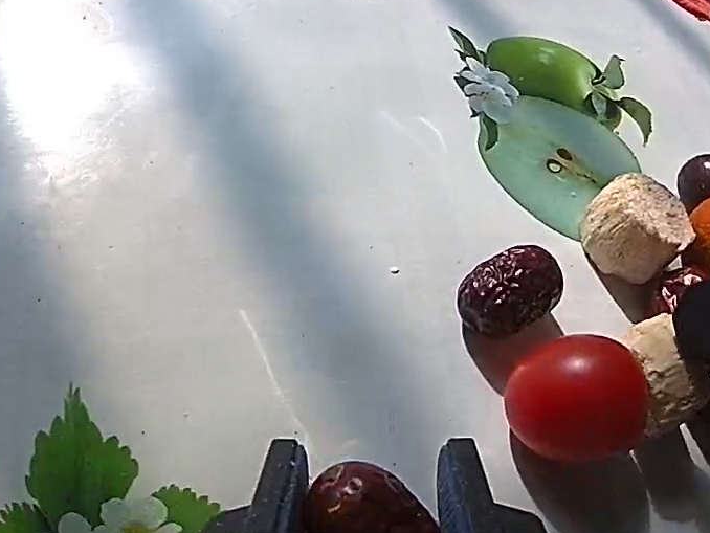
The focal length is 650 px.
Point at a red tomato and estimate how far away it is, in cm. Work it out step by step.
Location: (576, 398)
Edge pixels: (575, 335), (575, 461)
Size in the image = 461 − 335 = 126 px
True size ≈ 2.7 cm
Distance from the camera = focal length × true size / size in the image = 650 × 2.7 / 126 = 13.9 cm
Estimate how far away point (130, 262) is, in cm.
14.5
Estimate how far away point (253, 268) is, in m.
0.152
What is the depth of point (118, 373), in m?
0.132
